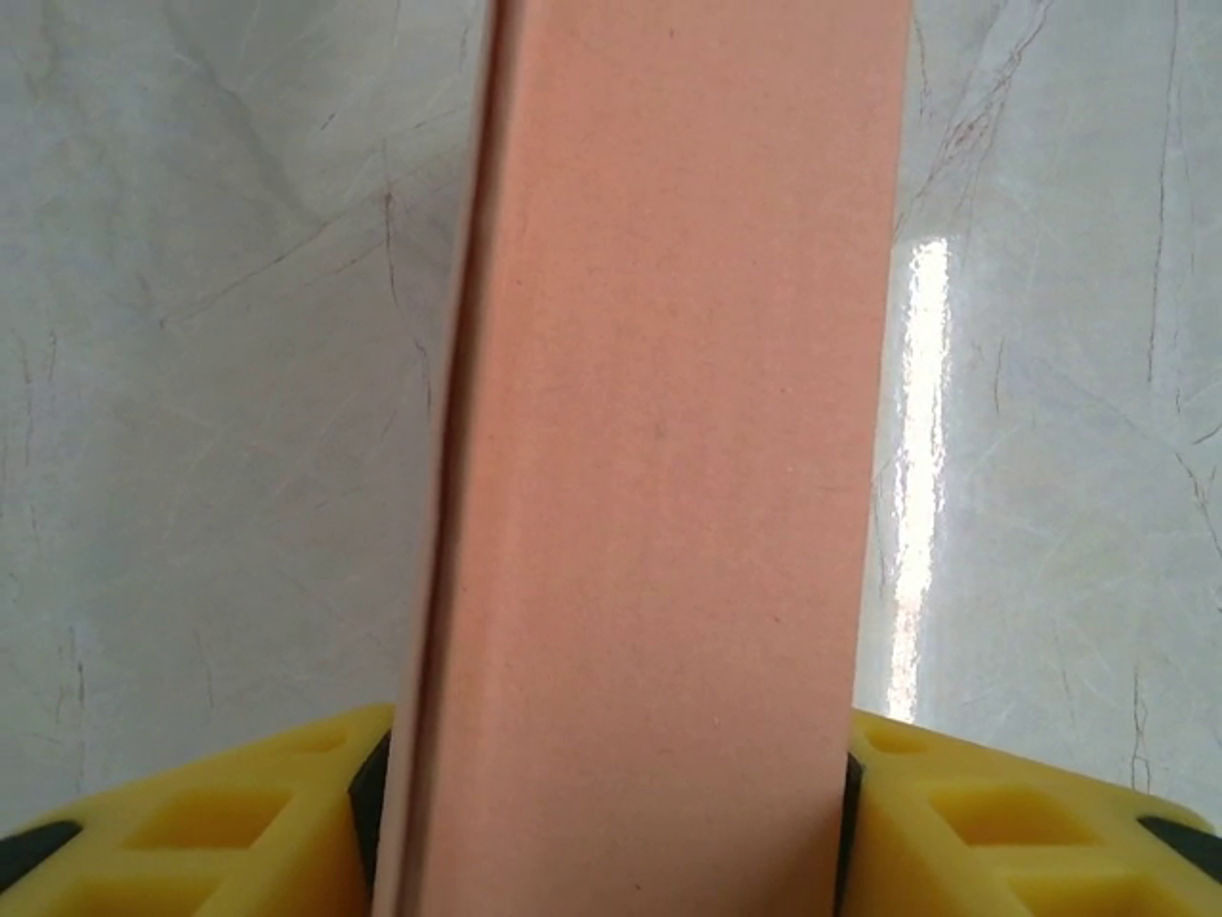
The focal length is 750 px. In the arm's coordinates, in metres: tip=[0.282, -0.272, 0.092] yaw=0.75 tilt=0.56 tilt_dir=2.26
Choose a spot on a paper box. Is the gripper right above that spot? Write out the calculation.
Paper box: pixel (659, 461)
Spot straight below the gripper: (606, 744)
Error right in the picture ≈ 0.003 m
Error up in the picture ≈ 0.033 m
Picture right, in the arm's axes = (cos(yaw), sin(yaw)) = (cos(0.75), sin(0.75)) = (0.732, 0.682)
Picture up, in the arm's axes = (-sin(yaw), cos(yaw)) = (-0.682, 0.732)
Move = error right * picture right + error up * picture up = 0.003 * (0.732, 0.682) + 0.033 * (-0.682, 0.732) = (-0.020, 0.026) m
New position = tip + move = (0.282, -0.272) + (-0.020, 0.026) = (0.262, -0.246) m
Length of the move = sqrt((-0.020)^2 + 0.026^2) = 0.033 m
Lined up (within 0.02 m)? 0.033 >= 0.02, so no
